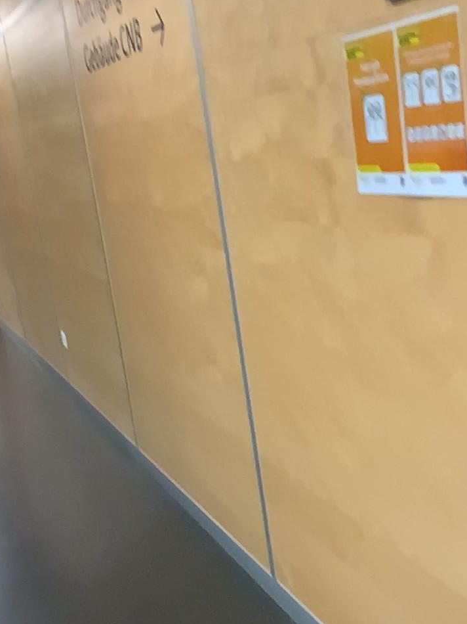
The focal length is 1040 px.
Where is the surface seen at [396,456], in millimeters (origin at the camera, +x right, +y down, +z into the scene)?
(337, 298, 2144)

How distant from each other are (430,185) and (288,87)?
1.96ft

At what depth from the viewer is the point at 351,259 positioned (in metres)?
2.17

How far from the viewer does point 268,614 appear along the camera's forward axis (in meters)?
3.05

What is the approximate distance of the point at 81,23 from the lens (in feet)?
12.5

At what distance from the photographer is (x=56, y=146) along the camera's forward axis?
4873 millimetres

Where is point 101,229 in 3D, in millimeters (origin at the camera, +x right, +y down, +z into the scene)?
(-555, -344, 4411)

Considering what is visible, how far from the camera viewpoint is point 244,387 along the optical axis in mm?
2975

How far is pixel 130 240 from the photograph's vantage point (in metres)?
3.92

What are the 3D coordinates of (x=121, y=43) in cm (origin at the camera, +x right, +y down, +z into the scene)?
(-37, -88, 347)

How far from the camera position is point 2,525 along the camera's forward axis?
410 centimetres

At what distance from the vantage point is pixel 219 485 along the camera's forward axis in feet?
11.2

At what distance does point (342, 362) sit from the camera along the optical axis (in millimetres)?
2313
